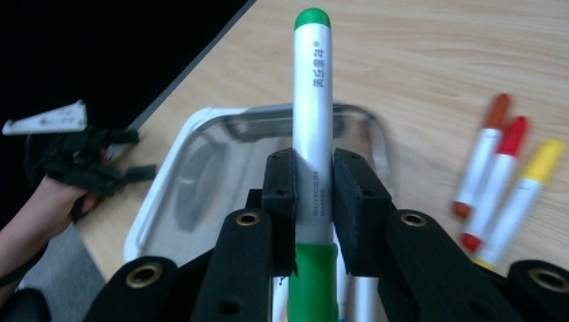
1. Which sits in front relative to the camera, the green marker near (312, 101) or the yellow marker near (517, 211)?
the green marker
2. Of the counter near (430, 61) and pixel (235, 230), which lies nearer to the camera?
pixel (235, 230)
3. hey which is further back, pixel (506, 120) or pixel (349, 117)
pixel (506, 120)
